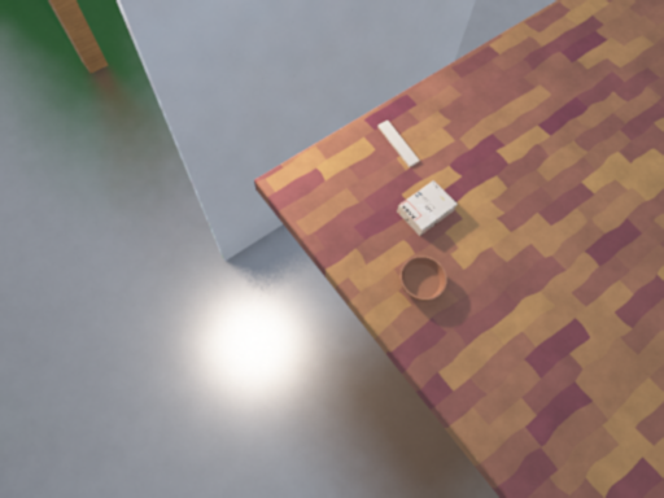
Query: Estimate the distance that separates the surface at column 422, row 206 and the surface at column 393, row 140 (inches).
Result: 5 inches
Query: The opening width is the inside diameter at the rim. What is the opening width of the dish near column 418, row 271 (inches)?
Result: 2 inches
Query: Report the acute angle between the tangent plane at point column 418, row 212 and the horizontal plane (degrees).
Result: 1°
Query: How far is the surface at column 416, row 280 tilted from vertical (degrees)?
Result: 90°
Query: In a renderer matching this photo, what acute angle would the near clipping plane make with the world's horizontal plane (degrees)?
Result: 24°
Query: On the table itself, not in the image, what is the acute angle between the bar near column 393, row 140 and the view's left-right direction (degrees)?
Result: 59°
